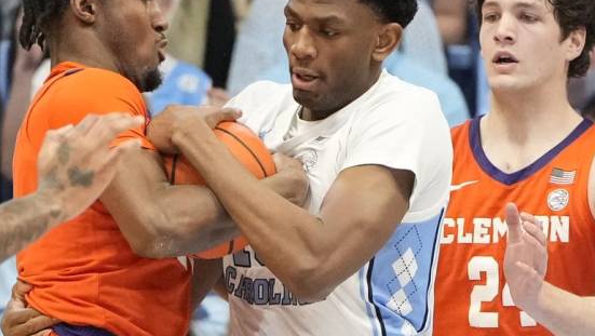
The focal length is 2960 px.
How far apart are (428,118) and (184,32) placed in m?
7.15

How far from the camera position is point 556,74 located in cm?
970

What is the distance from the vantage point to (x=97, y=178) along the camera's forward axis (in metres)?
6.82

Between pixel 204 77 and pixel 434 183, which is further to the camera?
pixel 204 77

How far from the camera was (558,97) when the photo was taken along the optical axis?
31.9ft

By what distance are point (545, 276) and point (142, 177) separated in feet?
7.61

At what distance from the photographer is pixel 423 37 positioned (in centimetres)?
1498

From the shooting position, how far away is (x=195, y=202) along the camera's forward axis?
7328 mm

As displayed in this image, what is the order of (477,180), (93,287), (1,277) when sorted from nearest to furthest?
(93,287) < (477,180) < (1,277)

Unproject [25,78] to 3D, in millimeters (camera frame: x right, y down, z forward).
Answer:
(-1306, -430, 14214)

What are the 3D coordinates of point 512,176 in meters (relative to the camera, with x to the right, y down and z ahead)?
(0.70, 0.03, 9.57)

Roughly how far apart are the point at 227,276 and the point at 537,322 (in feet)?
4.02

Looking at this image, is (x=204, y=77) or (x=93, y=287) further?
(x=204, y=77)

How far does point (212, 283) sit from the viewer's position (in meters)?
8.39

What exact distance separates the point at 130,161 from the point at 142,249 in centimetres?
22

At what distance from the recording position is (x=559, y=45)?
967 centimetres

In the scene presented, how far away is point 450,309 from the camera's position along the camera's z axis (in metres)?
9.37

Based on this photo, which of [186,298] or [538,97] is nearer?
[186,298]

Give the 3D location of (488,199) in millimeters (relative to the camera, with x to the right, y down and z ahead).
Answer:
(615, 101, 9506)

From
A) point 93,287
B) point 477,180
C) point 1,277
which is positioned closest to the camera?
point 93,287

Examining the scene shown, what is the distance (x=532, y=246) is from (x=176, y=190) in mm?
1127

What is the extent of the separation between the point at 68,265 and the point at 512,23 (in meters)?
2.44

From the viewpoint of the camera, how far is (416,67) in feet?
47.3
